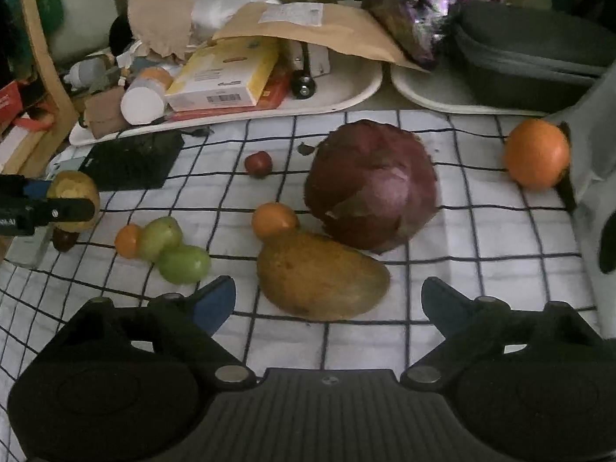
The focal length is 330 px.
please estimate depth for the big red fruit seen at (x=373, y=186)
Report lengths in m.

0.159

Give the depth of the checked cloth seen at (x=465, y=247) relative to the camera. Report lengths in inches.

7.7

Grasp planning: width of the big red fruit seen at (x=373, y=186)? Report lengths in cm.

7.5

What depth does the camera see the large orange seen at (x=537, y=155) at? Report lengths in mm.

188

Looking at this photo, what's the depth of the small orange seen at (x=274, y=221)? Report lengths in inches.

8.1

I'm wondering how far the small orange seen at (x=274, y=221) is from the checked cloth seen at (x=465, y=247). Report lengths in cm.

12.2

